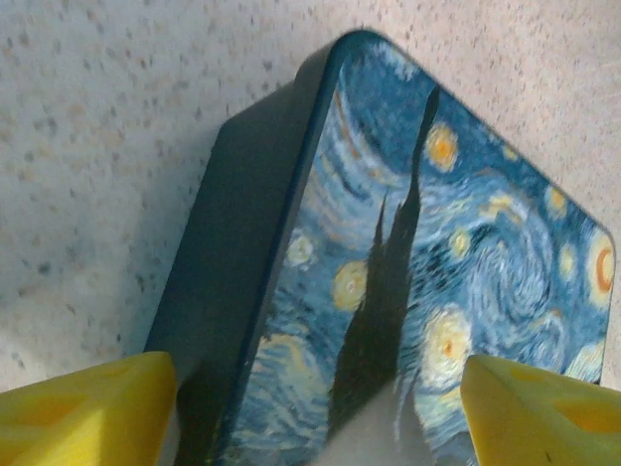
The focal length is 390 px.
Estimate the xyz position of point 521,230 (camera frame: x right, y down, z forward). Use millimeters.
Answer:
(70, -1, 128)

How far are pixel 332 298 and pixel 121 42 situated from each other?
11.2cm

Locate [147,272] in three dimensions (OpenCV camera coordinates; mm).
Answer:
(-56, 14, 133)

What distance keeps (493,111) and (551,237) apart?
0.144 metres

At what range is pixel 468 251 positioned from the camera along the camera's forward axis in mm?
113

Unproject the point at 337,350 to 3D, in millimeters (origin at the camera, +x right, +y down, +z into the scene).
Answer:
(6, 27, 88)

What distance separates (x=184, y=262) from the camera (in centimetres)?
12.8

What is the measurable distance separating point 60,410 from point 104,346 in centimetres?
6.0

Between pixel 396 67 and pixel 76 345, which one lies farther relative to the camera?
pixel 76 345

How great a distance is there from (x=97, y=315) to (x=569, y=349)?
17.3 cm

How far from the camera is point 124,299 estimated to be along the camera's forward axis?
129 millimetres

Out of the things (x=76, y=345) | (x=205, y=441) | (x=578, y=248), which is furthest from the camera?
(x=578, y=248)

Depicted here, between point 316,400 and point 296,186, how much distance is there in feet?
0.156

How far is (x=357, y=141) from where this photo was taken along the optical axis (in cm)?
9.0

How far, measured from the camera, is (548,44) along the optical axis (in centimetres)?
29.7

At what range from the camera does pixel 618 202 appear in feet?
1.241

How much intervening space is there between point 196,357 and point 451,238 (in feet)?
0.245

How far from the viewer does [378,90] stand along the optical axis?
0.092 metres

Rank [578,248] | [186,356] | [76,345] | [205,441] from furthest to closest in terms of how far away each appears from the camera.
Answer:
1. [578,248]
2. [76,345]
3. [186,356]
4. [205,441]

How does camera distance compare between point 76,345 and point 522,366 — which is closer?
point 522,366

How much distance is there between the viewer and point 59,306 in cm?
11.9

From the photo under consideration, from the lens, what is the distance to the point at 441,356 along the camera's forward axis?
0.350ft

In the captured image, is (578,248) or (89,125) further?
(578,248)
